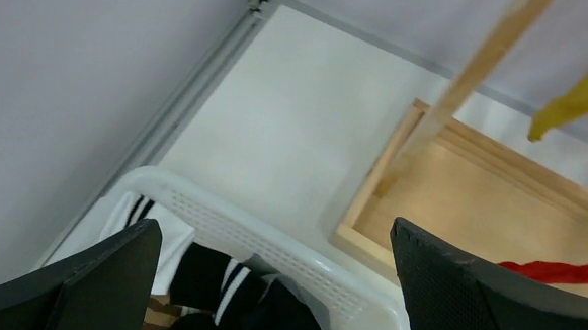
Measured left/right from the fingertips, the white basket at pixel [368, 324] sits 10 cm right.
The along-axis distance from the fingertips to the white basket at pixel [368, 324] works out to 7 cm.
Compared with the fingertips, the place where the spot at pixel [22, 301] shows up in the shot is lower.
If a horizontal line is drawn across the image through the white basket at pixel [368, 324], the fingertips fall above it.
